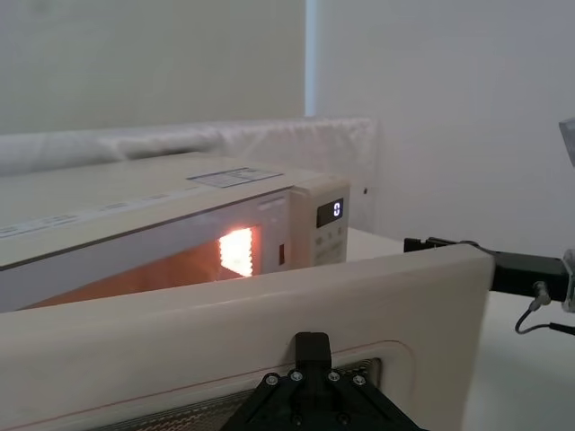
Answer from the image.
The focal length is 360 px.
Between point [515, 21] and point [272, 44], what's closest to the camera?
Point [515, 21].
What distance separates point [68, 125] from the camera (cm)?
56.1 centimetres.
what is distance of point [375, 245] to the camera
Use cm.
86.7 centimetres.
